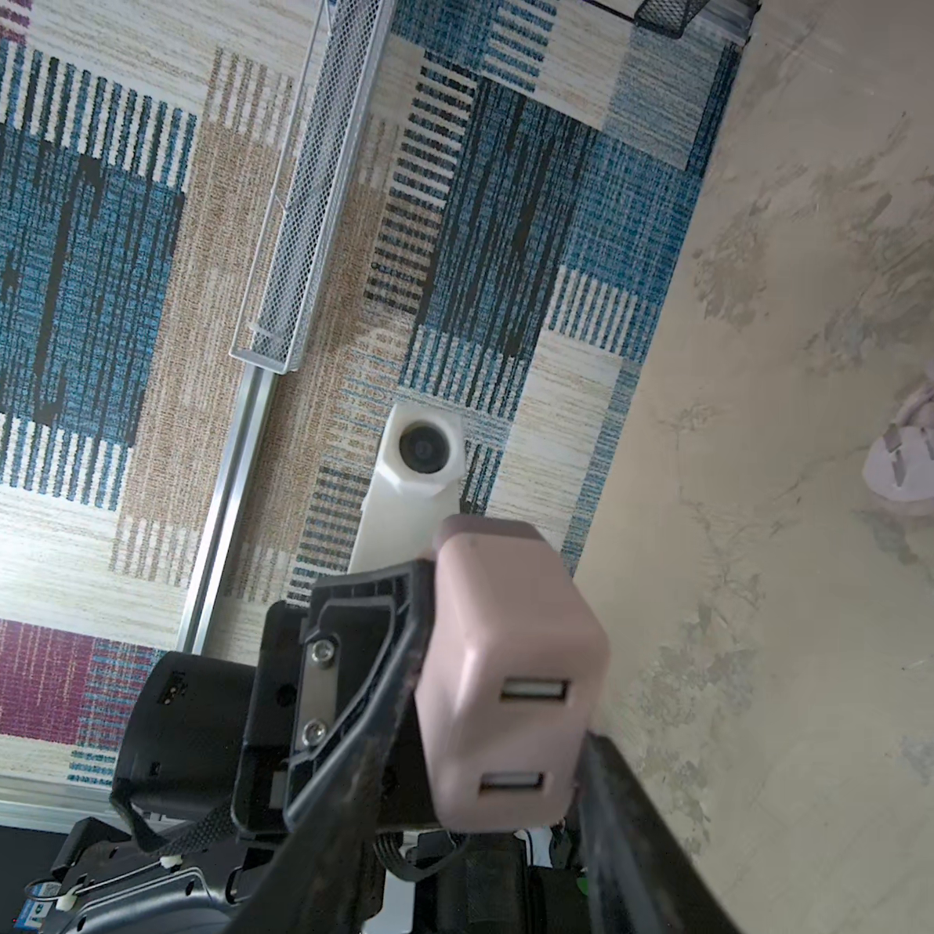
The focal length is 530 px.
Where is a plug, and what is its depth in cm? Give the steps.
Location: (914, 465)
Edges: (910, 514), (916, 425)
Size in pixels = √((916 − 910)² + (514 − 425)²) = 89 px
Real size ≈ 3.8 cm
Depth = focal length × real size ÷ size in pixels = 530 × 3.8 ÷ 89 = 22.6 cm
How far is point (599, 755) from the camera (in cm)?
8.6
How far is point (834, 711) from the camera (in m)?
0.269
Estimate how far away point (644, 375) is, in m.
0.559
